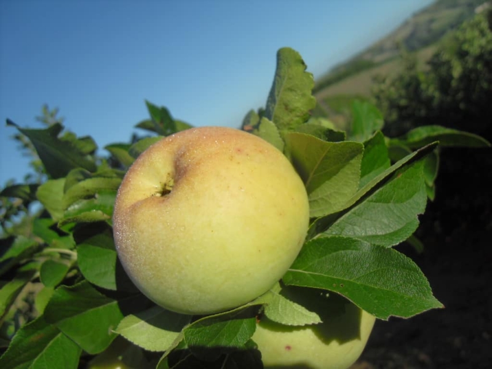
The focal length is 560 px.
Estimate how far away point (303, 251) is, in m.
0.24
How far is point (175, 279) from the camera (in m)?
0.22
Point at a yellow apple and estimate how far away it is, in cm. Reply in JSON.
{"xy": [209, 219], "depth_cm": 21.4}
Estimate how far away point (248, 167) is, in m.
0.23
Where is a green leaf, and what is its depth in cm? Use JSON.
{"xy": [364, 275], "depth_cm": 22.2}
